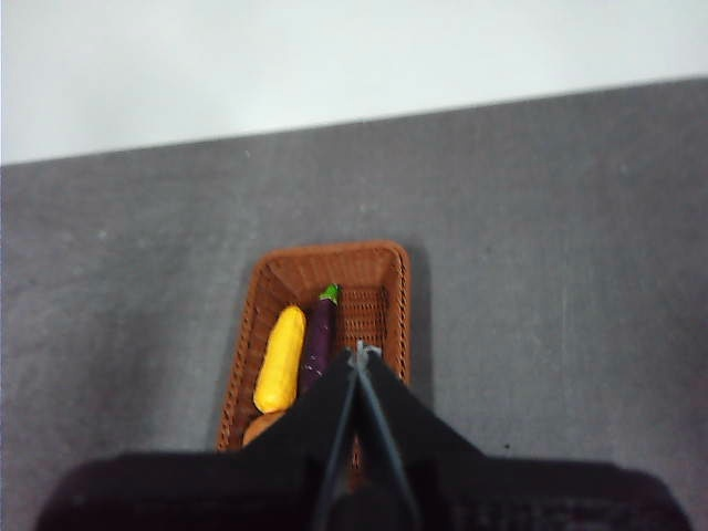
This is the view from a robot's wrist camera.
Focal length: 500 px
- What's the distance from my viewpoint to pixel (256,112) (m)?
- 0.811 m.
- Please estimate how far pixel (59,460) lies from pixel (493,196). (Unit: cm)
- 63.2 cm.
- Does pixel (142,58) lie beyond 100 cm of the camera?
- No.
